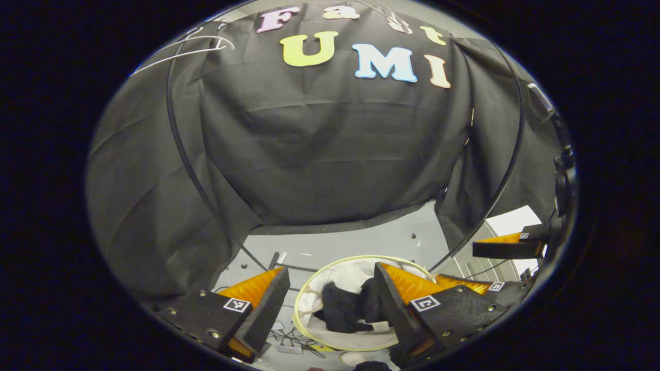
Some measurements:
Question: is pixel <335, 103> further away than 1.5 m from cam
Write 1 for yes and 0 for no.
Answer: 0

Question: Please report the distance between the lens and pixel <281, 184>.
Answer: 0.871 m.

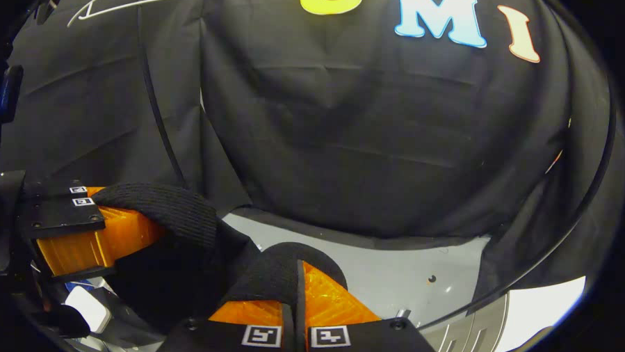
Question: is pixel <134, 99> further away than 0.3 m from cam
Write 1 for yes and 0 for no.
Answer: 1

Question: Please report the distance between the lens and pixel <479, 165>.
Answer: 0.657 m.

